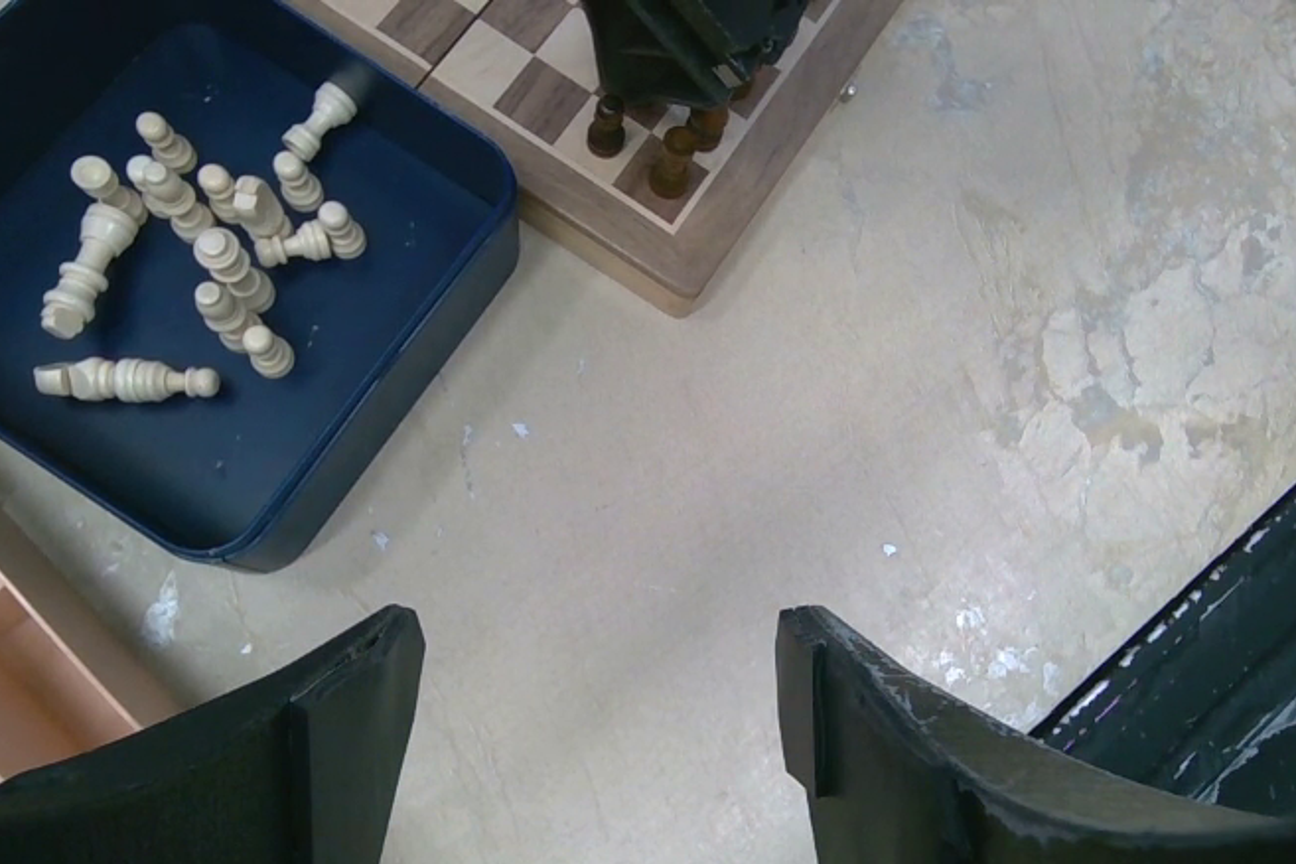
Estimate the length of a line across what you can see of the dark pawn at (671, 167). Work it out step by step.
True span ≈ 2.9 cm
Edge pixels: (662, 197), (685, 128)
Span in pixels = √((685 − 662)² + (197 − 128)²) = 73 px
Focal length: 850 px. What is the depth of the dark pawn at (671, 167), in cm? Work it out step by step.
Distance from the camera = focal length × true span / span in pixels = 850 × 2.9 / 73 = 33.8 cm
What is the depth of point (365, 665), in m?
0.115
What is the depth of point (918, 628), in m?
0.361
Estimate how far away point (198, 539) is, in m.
0.327
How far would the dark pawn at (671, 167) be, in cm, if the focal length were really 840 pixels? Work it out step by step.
Distance from the camera = focal length × true span / span in pixels = 840 × 2.9 / 73 = 33.4 cm
